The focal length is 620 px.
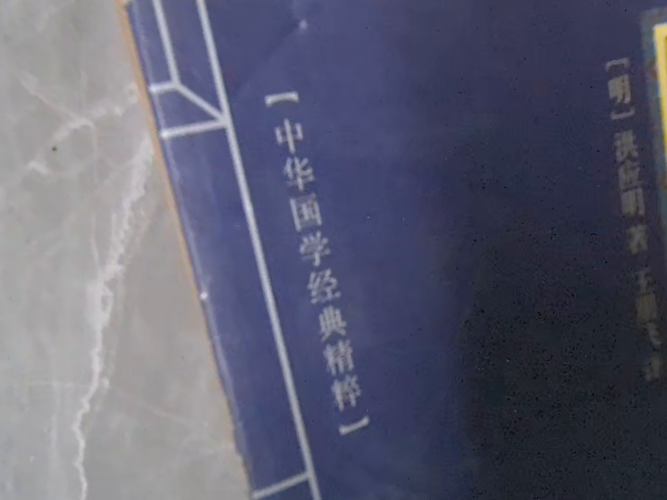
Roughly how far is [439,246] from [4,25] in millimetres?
98

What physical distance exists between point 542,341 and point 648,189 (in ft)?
0.11

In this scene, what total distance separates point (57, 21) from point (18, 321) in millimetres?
58

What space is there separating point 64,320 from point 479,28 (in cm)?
9.9

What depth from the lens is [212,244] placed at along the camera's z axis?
3.50 inches

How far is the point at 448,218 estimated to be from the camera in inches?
3.92

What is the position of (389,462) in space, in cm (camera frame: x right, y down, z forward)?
(1.0, 3.2, 9.7)

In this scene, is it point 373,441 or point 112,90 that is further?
point 112,90

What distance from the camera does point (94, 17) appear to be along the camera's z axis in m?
0.14

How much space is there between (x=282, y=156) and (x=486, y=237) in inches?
1.41

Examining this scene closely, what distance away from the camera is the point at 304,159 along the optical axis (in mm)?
92

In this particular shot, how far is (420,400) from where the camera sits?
9.9 cm

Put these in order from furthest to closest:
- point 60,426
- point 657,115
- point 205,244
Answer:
1. point 60,426
2. point 657,115
3. point 205,244

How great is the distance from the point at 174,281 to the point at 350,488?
69 millimetres

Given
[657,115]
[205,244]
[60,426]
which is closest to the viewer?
[205,244]

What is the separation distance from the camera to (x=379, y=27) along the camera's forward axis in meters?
0.10

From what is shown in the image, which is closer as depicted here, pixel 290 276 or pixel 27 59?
pixel 290 276

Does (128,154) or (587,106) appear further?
(128,154)

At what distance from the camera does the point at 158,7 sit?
87mm

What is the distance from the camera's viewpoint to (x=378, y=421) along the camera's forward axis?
0.316 ft

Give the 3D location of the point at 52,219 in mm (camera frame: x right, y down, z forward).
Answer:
(-57, -5, 136)

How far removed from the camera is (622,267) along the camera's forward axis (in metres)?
0.11

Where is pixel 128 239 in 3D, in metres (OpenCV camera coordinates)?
(-0.043, -0.002, 0.142)
